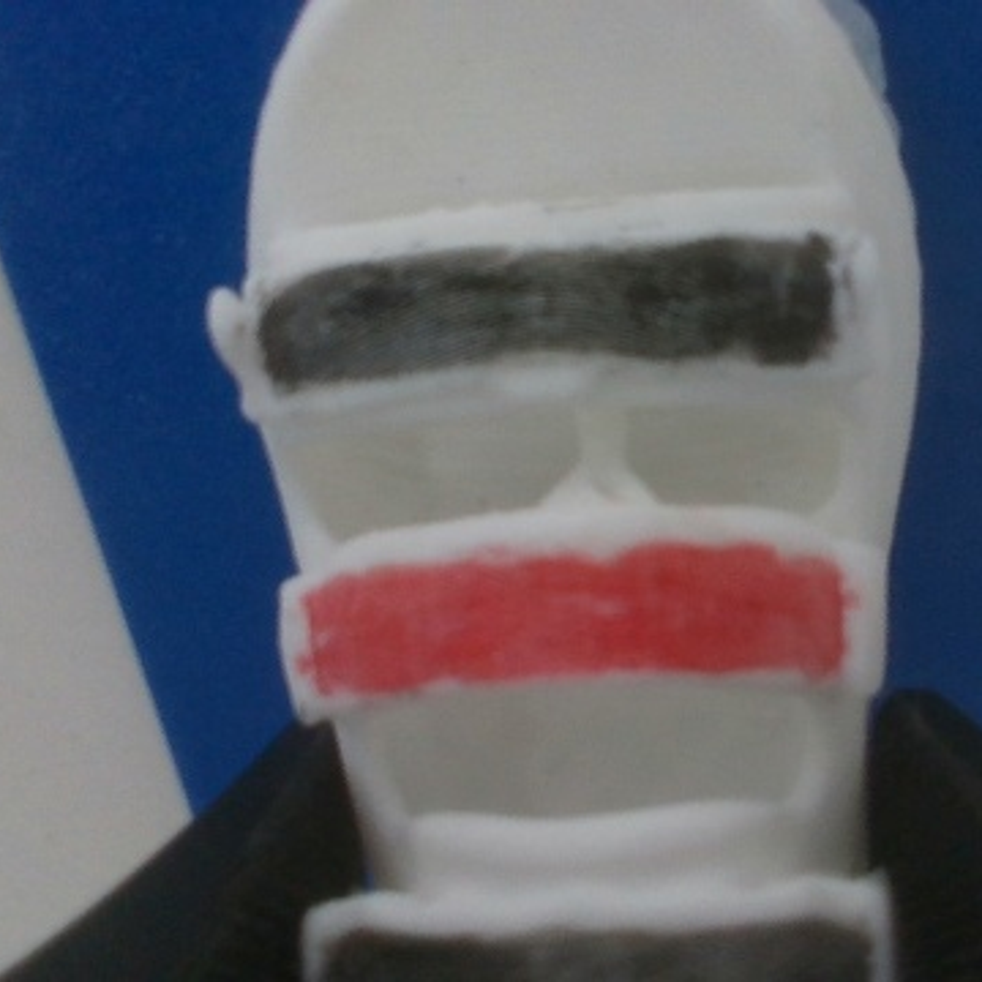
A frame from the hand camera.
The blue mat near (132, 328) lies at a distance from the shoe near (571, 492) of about 3.1 inches.
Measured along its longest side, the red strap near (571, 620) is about 1.4 inches.
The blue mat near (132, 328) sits 5.4 inches from the camera.
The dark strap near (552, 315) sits 3.0 inches from the camera.
